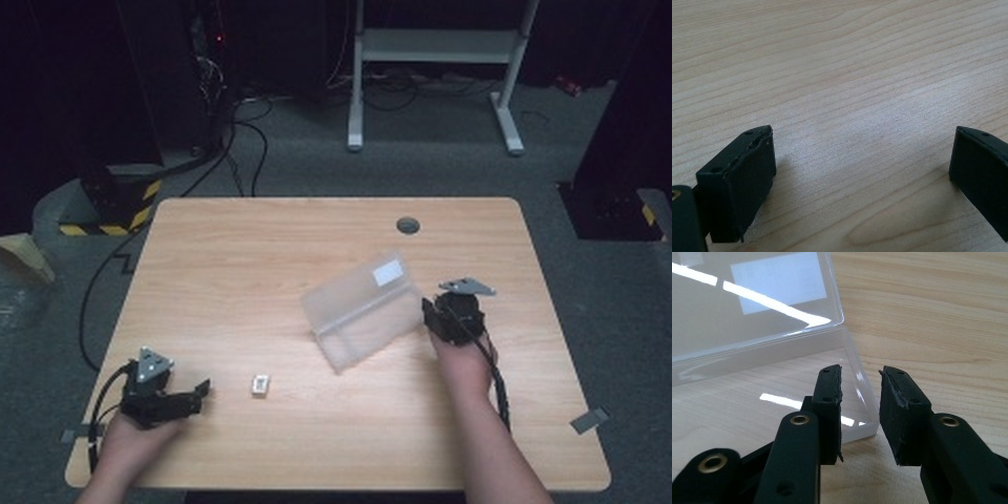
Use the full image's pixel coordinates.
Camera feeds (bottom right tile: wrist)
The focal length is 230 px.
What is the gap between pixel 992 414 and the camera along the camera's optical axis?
0.436 ft

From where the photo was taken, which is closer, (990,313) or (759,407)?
(759,407)

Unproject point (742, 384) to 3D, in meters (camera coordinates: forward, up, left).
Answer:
(0.152, -0.005, 0.064)

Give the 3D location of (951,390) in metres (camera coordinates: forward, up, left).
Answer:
(0.143, -0.008, -0.071)

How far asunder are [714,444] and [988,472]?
13.3 cm

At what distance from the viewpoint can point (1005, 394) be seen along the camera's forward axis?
0.458ft

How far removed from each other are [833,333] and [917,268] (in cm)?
11.5

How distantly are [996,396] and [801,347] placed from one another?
132mm

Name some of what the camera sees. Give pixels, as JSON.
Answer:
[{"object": "white label", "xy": [780, 281]}]

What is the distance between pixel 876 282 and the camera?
0.206 meters

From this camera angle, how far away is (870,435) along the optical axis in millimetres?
130

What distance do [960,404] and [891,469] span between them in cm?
5.9

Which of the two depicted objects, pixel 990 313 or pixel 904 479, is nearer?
pixel 904 479

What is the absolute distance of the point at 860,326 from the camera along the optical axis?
0.176m

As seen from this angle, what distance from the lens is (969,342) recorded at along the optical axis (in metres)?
0.163

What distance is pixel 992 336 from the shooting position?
0.165 m

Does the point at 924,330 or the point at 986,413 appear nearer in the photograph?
the point at 986,413

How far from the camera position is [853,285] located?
0.205 m
